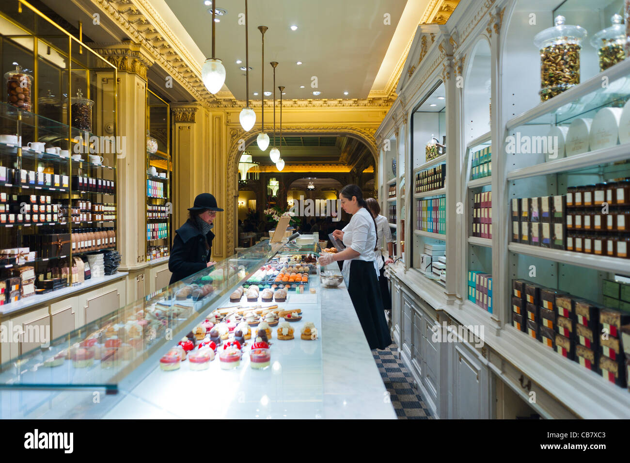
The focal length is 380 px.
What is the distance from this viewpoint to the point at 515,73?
2135 millimetres

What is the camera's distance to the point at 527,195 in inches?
84.0

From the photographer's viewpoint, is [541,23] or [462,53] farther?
[462,53]

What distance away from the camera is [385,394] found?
1352mm

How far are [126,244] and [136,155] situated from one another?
1.18 m

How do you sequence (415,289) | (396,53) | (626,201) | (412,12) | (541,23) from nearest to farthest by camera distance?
(626,201)
(541,23)
(415,289)
(412,12)
(396,53)

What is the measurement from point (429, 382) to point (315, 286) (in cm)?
153

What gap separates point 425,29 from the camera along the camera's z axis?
3.35 m

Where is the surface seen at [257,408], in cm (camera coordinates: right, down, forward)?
(-18, 57, 122)

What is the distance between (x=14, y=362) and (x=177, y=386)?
0.53 metres

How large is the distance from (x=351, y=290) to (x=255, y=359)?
6.41 feet

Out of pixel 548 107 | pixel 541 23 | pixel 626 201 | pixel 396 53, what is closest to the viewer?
pixel 626 201

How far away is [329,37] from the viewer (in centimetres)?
493

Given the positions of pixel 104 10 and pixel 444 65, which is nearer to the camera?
pixel 444 65

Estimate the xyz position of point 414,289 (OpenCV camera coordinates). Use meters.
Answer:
(0.99, 0.58, 3.82)

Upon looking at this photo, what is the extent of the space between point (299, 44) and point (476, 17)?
3.13 meters

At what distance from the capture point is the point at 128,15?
445 centimetres

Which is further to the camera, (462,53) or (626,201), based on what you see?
(462,53)

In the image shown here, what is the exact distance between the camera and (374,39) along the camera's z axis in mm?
4961

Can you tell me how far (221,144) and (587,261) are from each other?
742 cm

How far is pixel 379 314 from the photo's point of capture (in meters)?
3.40

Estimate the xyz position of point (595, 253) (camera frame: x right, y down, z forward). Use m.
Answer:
(1.12, 0.09, 1.52)

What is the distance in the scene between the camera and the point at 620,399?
4.33ft
